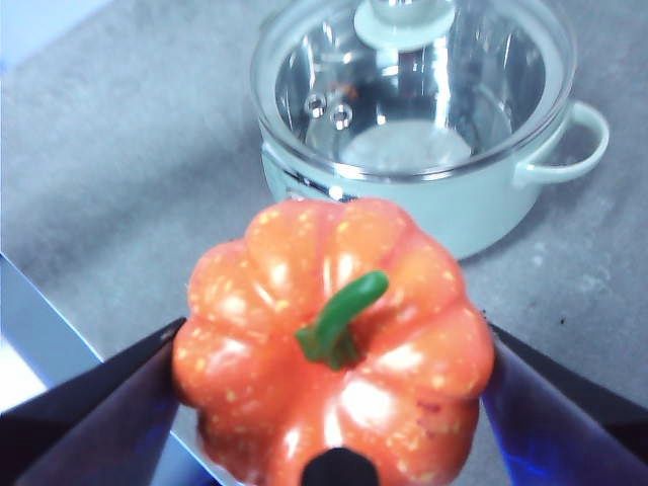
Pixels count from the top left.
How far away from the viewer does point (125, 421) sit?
7.5 centimetres
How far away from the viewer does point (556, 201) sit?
42.5 centimetres
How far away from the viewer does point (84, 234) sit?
48.4 centimetres
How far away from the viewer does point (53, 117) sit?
59.6 centimetres
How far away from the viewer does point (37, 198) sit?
52.1 centimetres
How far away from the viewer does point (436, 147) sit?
45.3 centimetres
